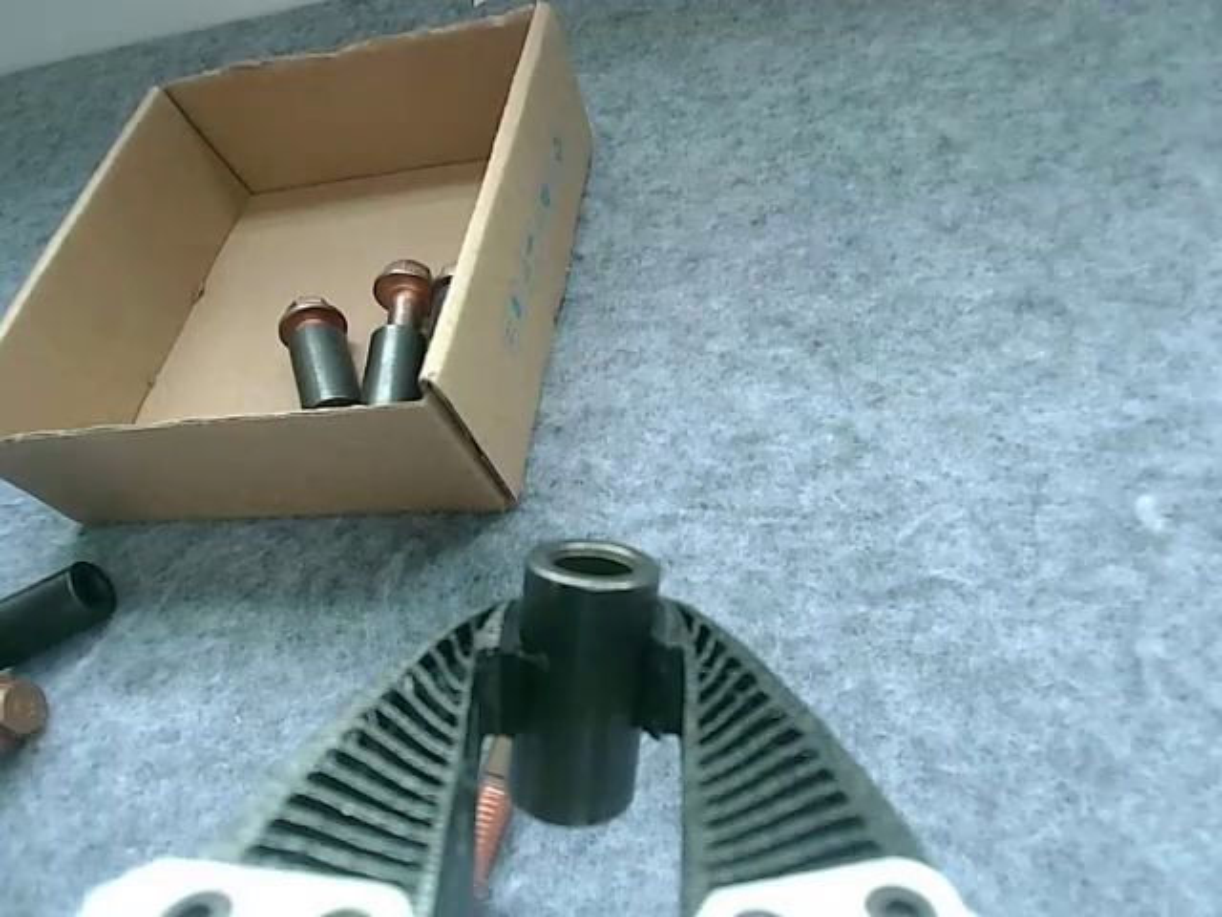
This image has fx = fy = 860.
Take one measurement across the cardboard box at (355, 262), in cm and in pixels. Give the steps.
Real span ≈ 16.0 cm
Edge pixels: (32, 273), (568, 255)
Span in the image = sqrt((568 - 32)^2 + (273 - 255)^2) = 536 px
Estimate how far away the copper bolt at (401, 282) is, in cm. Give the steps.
Real span ≈ 2.0 cm
Edge pixels: (401, 260), (401, 323)
Span in the image = 323 - 260 = 63 px
Depth = focal length * real span / span in the image = 860 * 2.0 / 63 = 27.3 cm
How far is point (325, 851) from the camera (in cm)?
7.6
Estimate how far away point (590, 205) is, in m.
0.292
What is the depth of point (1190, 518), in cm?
18.2
